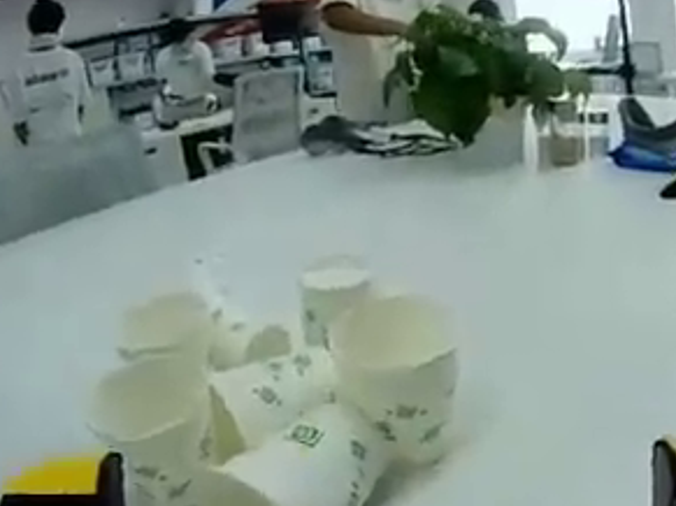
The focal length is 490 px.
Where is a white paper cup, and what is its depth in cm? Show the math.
Location: (335, 284)
Edge pixels: (303, 322), (356, 260)
Span in the image = sqrt((356 - 303)^2 + (322 - 260)^2) = 82 px
Physical span ≈ 5.9 cm
Distance from the camera = focal length * physical span / span in the image = 490 * 5.9 / 82 = 35.3 cm
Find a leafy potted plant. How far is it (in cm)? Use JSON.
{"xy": [470, 73], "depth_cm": 83.2}
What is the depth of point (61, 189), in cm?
105.0
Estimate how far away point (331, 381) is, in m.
0.293
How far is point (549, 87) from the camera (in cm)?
84.6
